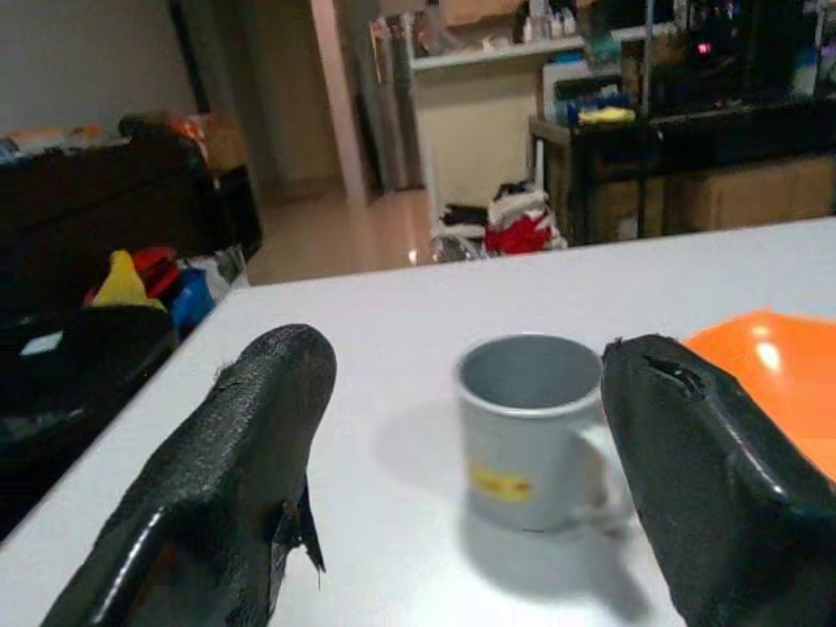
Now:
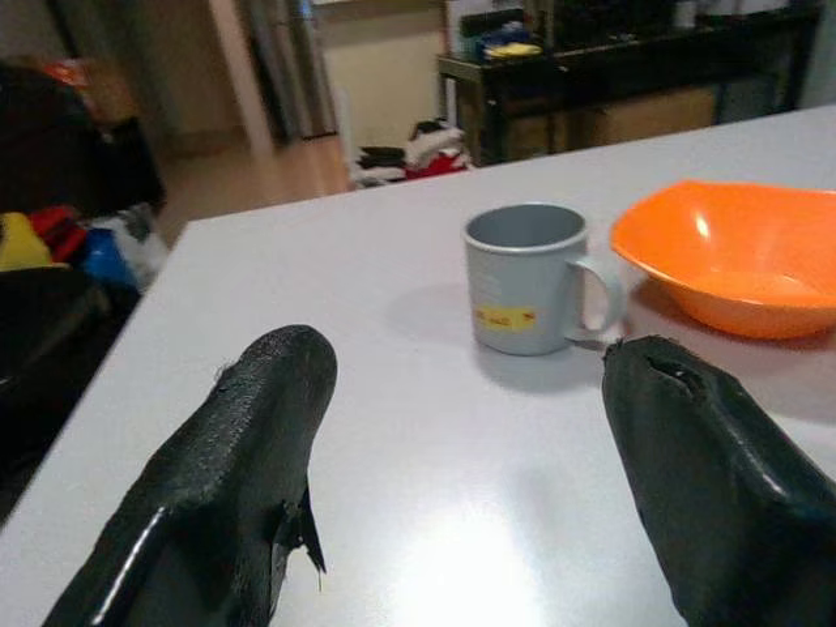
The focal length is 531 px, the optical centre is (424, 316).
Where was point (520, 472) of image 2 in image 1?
out of view
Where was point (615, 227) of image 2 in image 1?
hidden
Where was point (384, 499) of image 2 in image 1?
out of view
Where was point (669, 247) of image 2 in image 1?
hidden
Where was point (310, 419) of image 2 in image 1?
on the gripper
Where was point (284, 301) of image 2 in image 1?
hidden
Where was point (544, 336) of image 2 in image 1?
[537, 511]
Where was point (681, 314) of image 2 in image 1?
hidden
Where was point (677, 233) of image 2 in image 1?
hidden
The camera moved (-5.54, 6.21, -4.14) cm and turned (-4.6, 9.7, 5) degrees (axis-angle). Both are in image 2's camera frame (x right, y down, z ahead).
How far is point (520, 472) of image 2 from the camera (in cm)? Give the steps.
In image 1: out of view, so can't triangulate
Depth by eye ≈ 26.5 cm
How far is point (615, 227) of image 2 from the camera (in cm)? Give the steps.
In image 1: hidden, so can't triangulate
Depth by eye ≈ 35.8 cm
